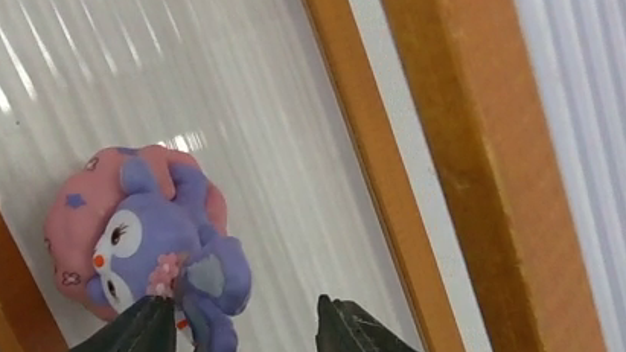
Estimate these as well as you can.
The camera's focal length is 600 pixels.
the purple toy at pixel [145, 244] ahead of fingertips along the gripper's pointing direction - 9 millimeters
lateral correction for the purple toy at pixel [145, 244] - left
